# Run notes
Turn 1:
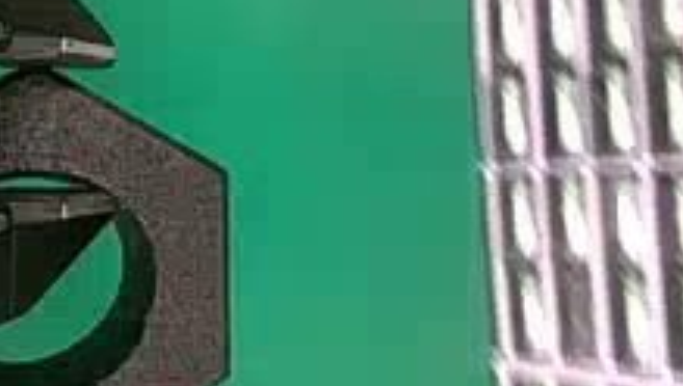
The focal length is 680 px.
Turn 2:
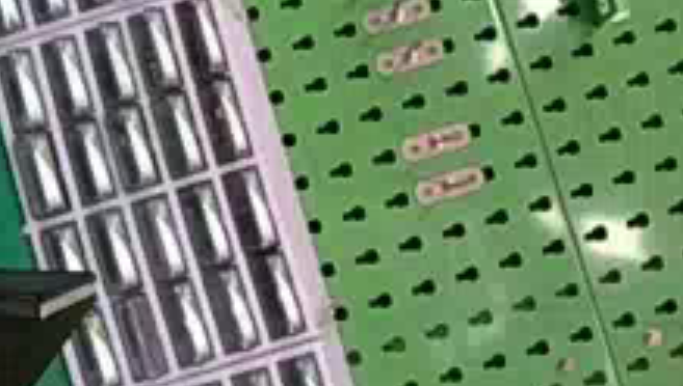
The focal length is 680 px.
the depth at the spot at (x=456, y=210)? 743 millimetres
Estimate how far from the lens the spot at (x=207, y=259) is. 608 millimetres
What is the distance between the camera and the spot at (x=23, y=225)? 616 millimetres
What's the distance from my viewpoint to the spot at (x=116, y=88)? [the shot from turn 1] 297 millimetres
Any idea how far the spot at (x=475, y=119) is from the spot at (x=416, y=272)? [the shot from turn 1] 155 millimetres
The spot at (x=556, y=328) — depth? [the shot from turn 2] 740 millimetres
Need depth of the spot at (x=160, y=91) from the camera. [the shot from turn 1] 315 millimetres
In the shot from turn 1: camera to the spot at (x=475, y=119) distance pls 569 millimetres
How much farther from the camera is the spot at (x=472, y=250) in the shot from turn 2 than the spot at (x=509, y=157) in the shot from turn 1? 187 millimetres
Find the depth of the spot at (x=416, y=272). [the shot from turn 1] 492 millimetres
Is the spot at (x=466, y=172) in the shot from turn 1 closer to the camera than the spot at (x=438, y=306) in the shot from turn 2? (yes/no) yes
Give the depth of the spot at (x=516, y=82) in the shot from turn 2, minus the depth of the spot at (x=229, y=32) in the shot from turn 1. 386 millimetres
